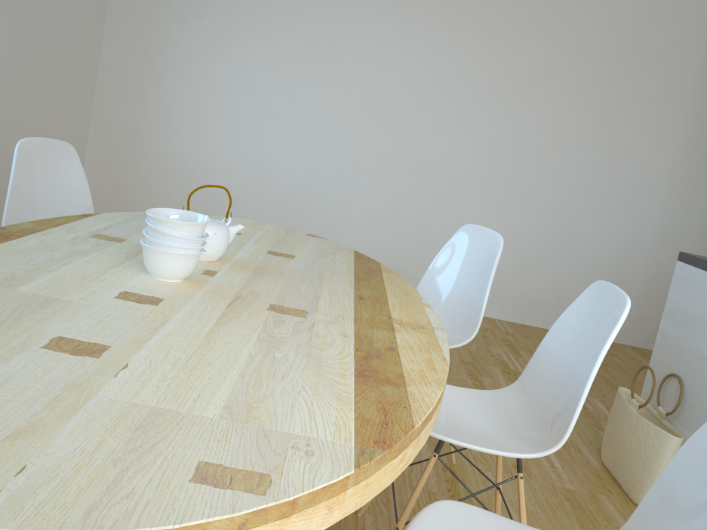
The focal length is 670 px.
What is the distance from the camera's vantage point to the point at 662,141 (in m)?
4.94

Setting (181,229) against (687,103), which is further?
(687,103)

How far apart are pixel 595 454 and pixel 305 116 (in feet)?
10.0

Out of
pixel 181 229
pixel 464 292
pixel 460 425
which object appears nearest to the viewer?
pixel 181 229

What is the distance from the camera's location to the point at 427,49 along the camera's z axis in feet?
15.8

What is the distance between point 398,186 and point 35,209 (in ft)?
9.55

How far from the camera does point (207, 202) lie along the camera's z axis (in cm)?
502

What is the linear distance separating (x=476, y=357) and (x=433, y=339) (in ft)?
8.52

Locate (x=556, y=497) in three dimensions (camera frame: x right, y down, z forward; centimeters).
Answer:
(75, 86, 253)

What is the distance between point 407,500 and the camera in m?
2.29

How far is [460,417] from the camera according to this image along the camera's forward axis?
74.4 inches

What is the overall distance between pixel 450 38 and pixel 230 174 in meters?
1.91

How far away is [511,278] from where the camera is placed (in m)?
5.13

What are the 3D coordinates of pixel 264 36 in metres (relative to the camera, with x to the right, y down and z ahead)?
(-0.65, -1.67, 4.79)

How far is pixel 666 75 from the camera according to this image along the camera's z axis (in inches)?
191

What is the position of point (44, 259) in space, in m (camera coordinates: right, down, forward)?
(-0.72, -0.01, 1.55)

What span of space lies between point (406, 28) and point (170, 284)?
12.3 ft

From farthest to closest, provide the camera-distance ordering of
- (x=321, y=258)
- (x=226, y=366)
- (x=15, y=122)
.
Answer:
(x=15, y=122) > (x=321, y=258) > (x=226, y=366)

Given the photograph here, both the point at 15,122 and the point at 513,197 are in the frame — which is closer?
the point at 15,122

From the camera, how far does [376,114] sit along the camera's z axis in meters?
4.90

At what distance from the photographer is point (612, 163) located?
16.3 ft

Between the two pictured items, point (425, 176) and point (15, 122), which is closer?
point (15, 122)

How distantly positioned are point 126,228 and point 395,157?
3.13m
